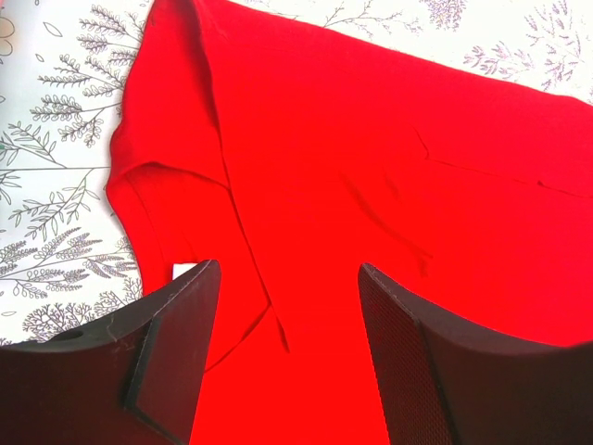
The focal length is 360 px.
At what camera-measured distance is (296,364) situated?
27.2 centimetres

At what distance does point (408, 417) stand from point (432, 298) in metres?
0.265

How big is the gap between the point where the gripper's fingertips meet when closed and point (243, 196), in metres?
0.109

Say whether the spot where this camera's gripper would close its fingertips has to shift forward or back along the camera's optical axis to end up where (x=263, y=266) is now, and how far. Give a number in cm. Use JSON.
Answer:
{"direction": "forward", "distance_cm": 10.6}

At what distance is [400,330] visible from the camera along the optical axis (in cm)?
9.2

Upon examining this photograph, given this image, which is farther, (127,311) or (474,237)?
(474,237)

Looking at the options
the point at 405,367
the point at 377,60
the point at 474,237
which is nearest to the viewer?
the point at 405,367

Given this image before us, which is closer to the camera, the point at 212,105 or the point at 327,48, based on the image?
the point at 212,105

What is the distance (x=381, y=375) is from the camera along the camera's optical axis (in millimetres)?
111

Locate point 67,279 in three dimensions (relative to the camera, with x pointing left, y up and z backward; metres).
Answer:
(0.130, -0.031, -0.211)

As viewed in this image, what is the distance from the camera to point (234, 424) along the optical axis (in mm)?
254

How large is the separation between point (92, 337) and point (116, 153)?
16.7 centimetres

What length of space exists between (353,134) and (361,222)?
68mm

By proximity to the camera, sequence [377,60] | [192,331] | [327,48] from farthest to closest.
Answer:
[377,60] > [327,48] > [192,331]

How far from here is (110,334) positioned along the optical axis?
0.074 m

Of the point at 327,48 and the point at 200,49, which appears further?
the point at 327,48

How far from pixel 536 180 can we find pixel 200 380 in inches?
15.76

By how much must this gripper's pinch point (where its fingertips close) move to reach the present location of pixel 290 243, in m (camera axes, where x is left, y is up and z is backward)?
(-0.002, 0.005, -0.114)

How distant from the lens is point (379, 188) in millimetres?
292

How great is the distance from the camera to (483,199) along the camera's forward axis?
0.349 metres

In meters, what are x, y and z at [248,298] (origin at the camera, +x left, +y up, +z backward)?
(0.028, -0.051, -0.254)

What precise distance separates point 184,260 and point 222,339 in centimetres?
6.1

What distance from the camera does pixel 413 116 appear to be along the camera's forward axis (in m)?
0.303

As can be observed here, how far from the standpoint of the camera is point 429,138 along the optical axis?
1.022 feet

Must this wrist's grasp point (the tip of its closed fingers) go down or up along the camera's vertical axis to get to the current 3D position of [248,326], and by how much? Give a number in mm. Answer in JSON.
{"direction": "down", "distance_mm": 53}

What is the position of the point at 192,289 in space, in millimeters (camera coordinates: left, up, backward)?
(30, -20, -112)

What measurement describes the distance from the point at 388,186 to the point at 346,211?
0.146ft
